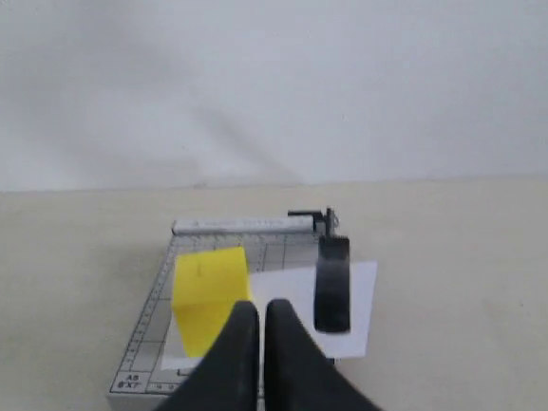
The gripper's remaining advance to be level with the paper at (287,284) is 11.5 inches.
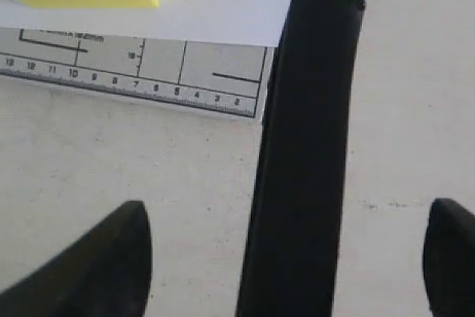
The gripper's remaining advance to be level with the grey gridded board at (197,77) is 5.4 inches.
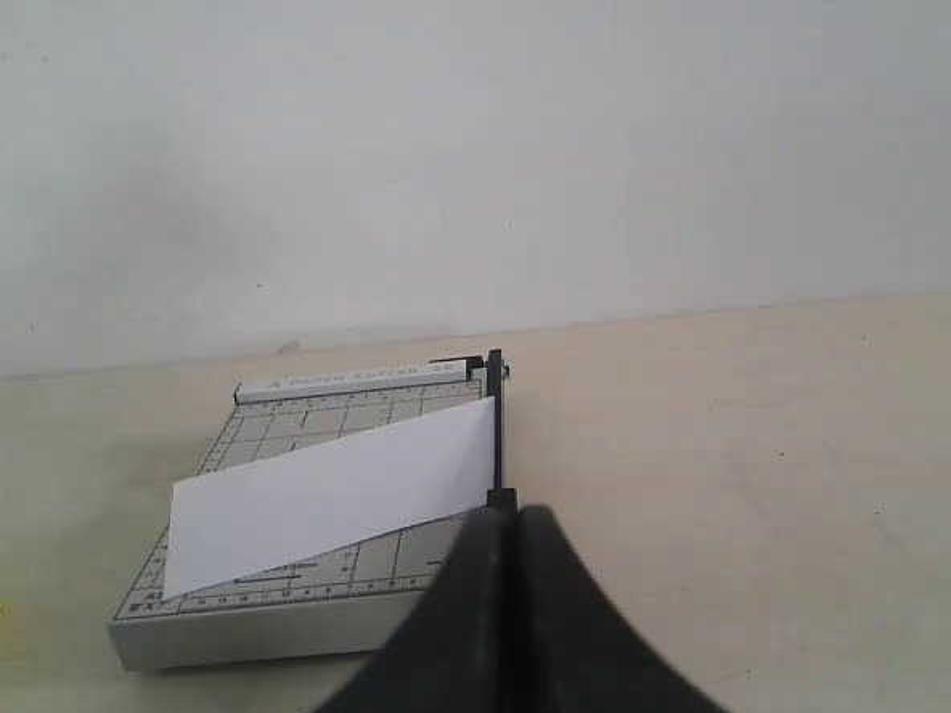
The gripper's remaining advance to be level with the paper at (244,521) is 10.5 inches.
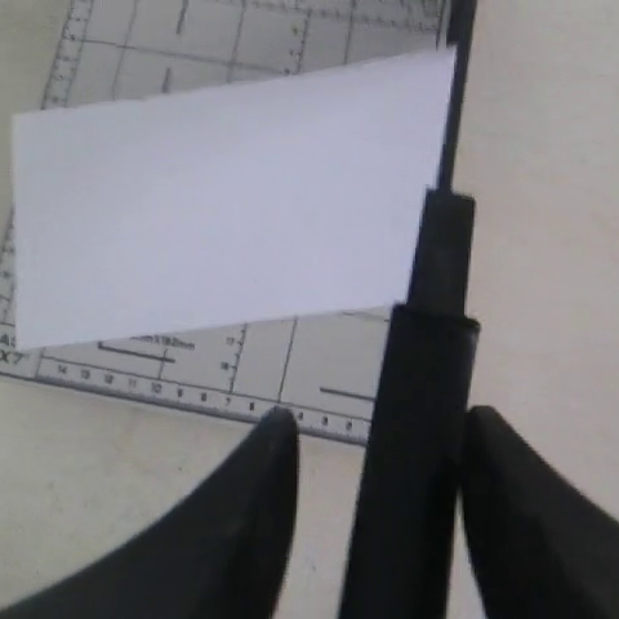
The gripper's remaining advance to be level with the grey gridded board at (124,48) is 8.1 inches.
